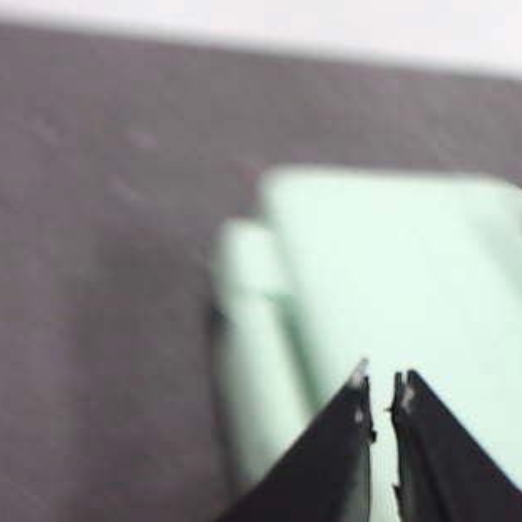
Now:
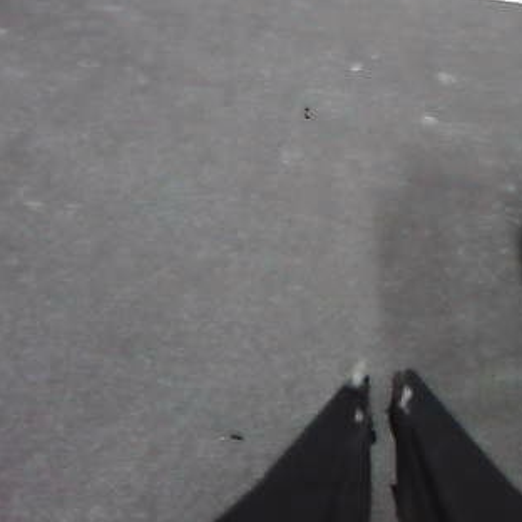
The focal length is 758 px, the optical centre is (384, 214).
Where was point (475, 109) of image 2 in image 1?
[170, 174]
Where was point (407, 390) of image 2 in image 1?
on the gripper
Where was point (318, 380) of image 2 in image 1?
[11, 499]
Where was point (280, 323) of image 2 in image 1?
out of view
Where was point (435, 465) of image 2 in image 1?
on the gripper
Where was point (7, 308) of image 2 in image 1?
out of view
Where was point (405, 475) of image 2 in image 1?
on the gripper
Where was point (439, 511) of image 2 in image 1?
on the gripper
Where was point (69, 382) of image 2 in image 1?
out of view
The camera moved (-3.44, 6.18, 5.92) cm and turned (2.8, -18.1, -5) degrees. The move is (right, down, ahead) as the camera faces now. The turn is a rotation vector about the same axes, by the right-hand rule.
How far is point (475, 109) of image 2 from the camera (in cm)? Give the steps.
Same point in image 1: (170, 174)
Lens distortion: small
With the camera's turn undone = (170, 174) rotated by (-2.8, 18.1, 5) degrees = (417, 205)
Disparity in y = 205 - 109 = 96 px
Pixels from centre = 205 - 214 = -9 px
Depth = (focal length * move down - pixels from centre * move ahead) / disparity = (758 * 6.18 - (-9) * 5.92) / 96 = (4684.44 - (-53.28)) / 96 = 4737.72 / 96 = 49.4 cm
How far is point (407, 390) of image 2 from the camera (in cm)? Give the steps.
Same point in image 1: it moves with the camera, so can't triangulate
Depth ≈ 11.1 cm
